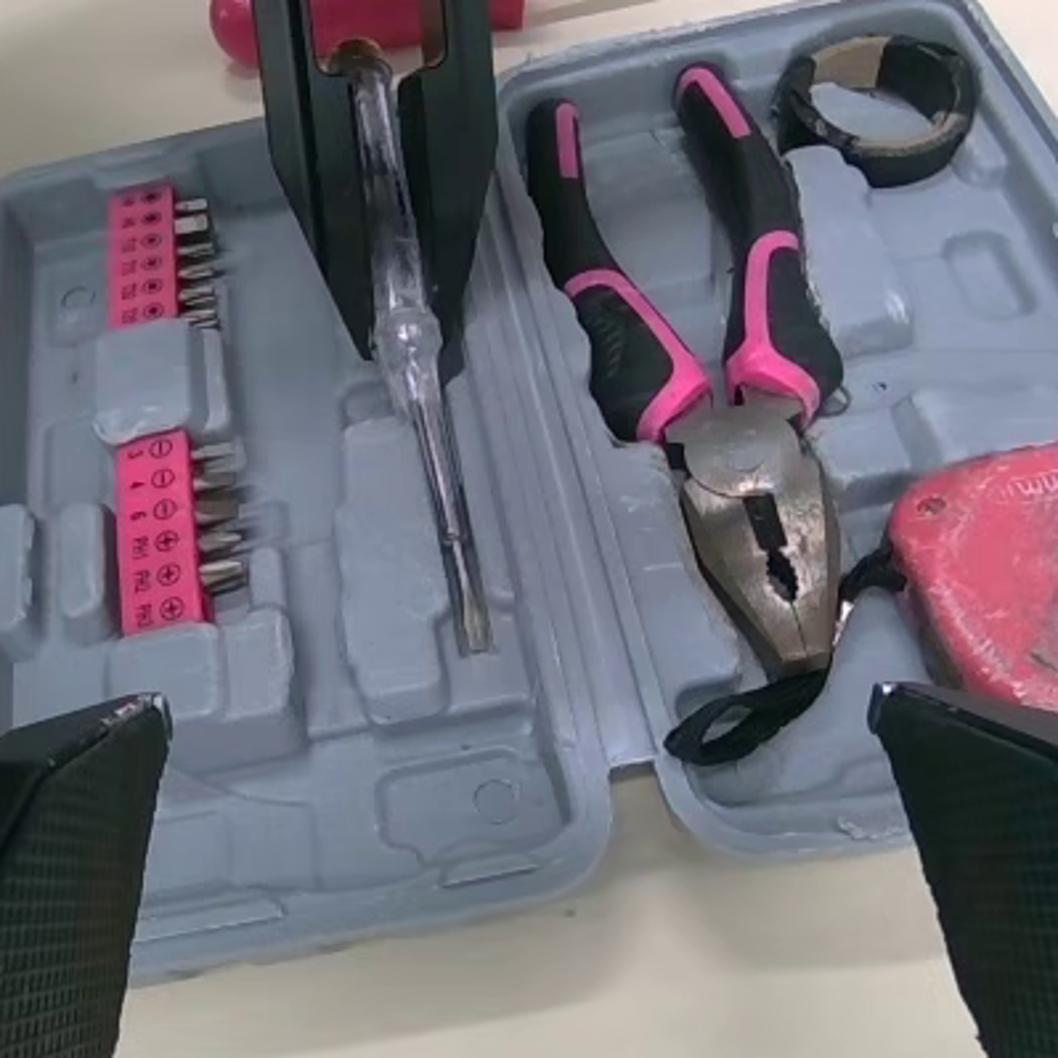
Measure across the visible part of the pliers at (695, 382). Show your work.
Real span ≈ 4.7 cm
Edge pixels: (601, 408), (834, 345)
Apparent span = √((834 − 601)² + (408 − 345)²) = 241 px
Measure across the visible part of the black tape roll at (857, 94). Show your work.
Real span ≈ 4.4 cm
Edge pixels: (788, 67), (963, 137)
Apparent span = √((963 − 788)² + (137 − 67)²) = 188 px
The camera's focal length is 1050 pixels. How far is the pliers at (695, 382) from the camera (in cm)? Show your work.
Depth = focal length × real span ÷ apparent span = 1050 × 4.7 ÷ 241 = 20.5 cm
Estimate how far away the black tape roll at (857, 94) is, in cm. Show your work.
Depth = focal length × real span ÷ apparent span = 1050 × 4.4 ÷ 188 = 24.6 cm
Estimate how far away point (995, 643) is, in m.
0.172
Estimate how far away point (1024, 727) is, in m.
0.079
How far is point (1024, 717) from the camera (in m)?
0.082
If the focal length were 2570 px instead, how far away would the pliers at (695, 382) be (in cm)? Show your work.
Depth = focal length × real span ÷ apparent span = 2570 × 4.7 ÷ 241 = 50.1 cm
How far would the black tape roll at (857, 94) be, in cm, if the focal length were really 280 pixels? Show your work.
Depth = focal length × real span ÷ apparent span = 280 × 4.4 ÷ 188 = 6.6 cm
